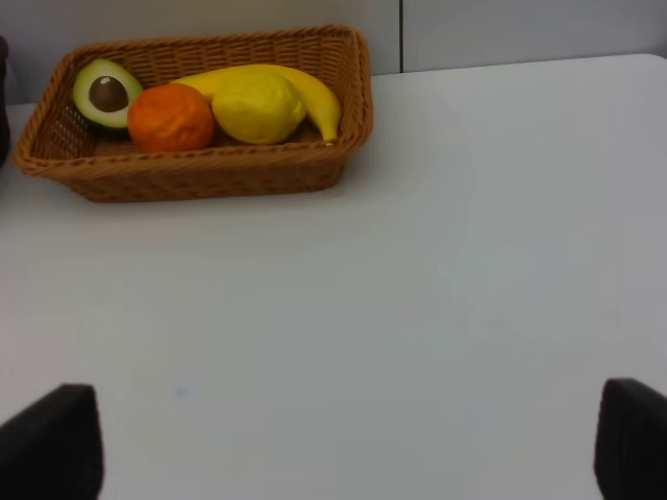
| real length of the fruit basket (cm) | 29.7 |
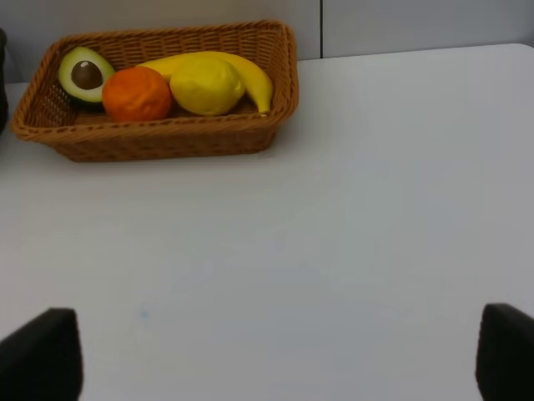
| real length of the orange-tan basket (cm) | 29.6 |
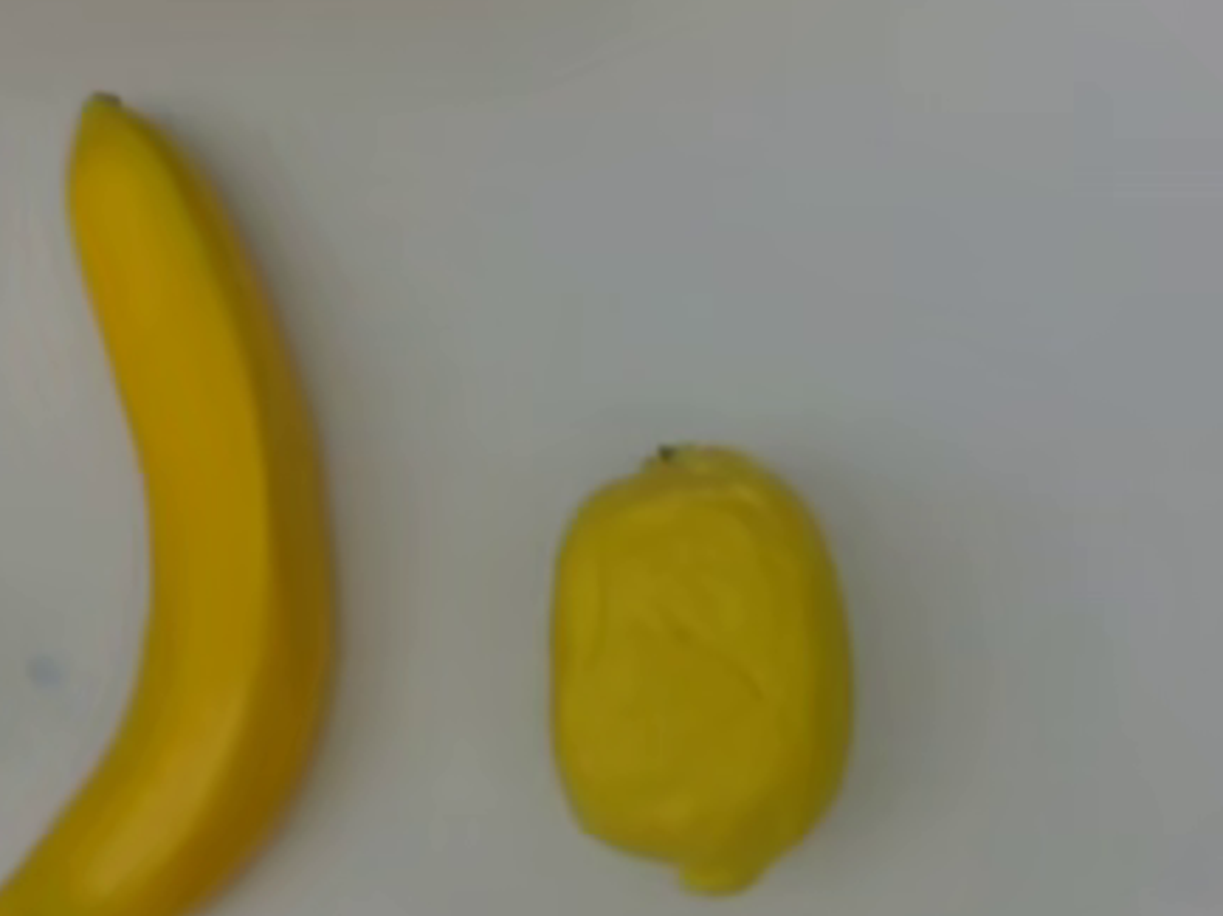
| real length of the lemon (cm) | 8.7 |
